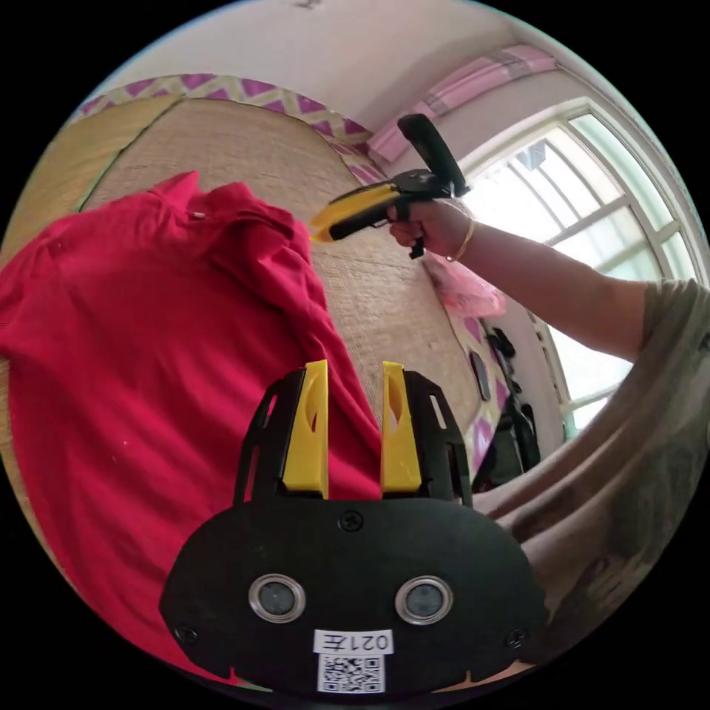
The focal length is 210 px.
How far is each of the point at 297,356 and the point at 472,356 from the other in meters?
0.74

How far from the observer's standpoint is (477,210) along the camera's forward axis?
45.61 inches

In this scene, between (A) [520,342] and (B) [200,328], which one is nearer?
(B) [200,328]

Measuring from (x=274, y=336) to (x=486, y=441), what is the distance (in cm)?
76.9

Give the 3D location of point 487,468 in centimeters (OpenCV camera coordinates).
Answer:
(84.7, 69.4, 108.6)

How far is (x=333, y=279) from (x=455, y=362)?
47.9cm

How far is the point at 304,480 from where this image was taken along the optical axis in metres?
0.06

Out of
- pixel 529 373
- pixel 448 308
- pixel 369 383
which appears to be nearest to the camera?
pixel 369 383

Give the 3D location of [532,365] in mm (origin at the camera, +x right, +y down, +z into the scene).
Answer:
(1168, 30, 1098)

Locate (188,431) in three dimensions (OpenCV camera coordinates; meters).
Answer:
(-0.176, 0.074, 0.168)

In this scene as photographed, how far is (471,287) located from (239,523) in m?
0.93

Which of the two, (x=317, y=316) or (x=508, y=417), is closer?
(x=317, y=316)

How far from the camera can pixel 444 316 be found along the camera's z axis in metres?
0.72

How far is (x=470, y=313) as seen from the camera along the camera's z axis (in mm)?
781

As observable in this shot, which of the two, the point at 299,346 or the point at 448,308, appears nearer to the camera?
the point at 299,346

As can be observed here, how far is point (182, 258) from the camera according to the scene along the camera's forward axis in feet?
0.66

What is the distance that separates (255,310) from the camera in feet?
0.84

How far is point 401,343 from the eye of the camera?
1.583 ft

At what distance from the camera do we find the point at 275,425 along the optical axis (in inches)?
3.17

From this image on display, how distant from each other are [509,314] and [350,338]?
127.9 centimetres

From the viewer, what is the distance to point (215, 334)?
0.21 metres

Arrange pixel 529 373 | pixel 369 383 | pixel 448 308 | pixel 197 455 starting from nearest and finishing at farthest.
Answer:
1. pixel 197 455
2. pixel 369 383
3. pixel 448 308
4. pixel 529 373

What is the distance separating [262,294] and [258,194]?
0.34m
